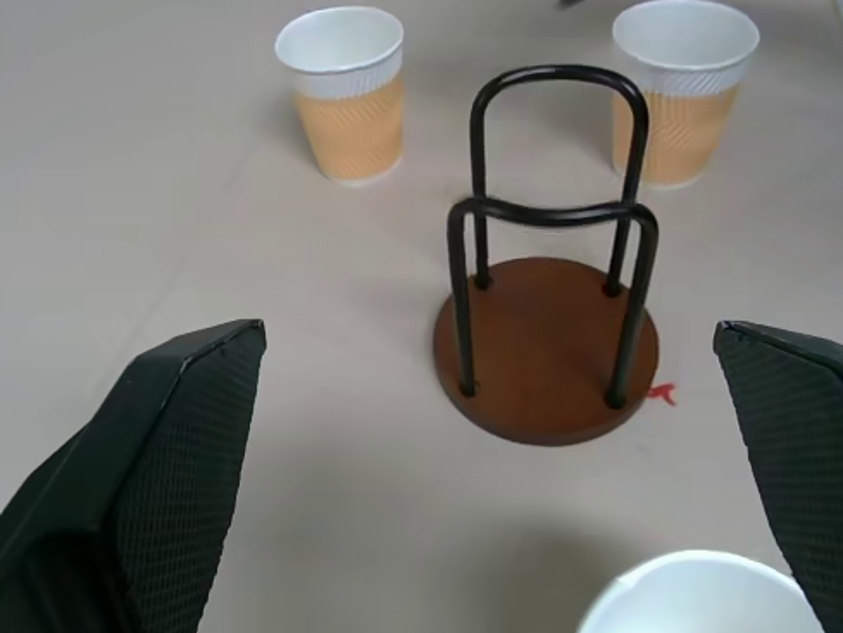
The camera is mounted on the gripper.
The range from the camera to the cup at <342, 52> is 41.7 centimetres.
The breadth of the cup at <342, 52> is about 6.3 centimetres.
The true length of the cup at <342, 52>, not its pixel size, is 10.5 centimetres.
